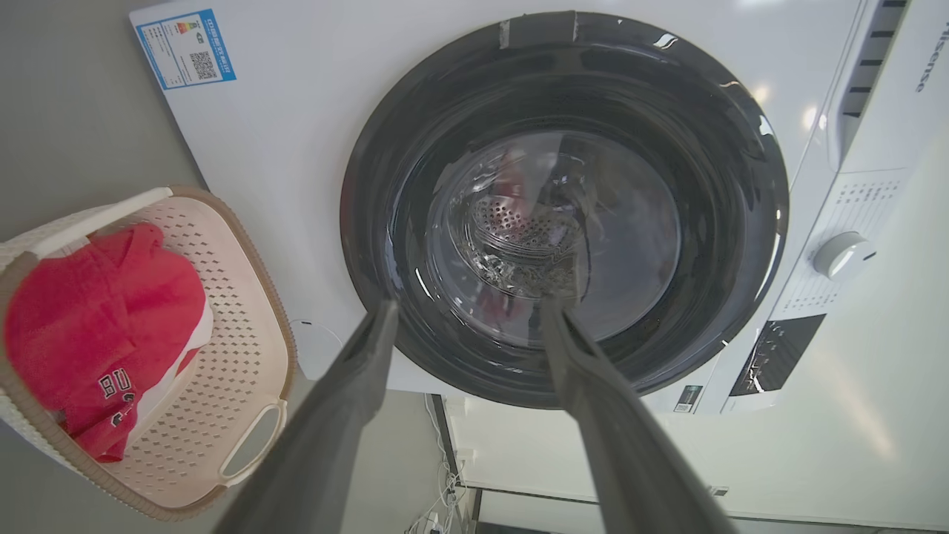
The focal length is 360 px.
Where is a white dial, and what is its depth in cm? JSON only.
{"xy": [845, 254], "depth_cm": 37.4}
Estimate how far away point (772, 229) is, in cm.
34.4
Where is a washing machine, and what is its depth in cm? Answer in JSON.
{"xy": [637, 158], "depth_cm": 36.0}
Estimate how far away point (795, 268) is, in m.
0.402
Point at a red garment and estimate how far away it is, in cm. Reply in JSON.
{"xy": [107, 305], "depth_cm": 29.2}
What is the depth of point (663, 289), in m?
0.428
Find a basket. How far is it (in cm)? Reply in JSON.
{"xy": [169, 479], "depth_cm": 35.3}
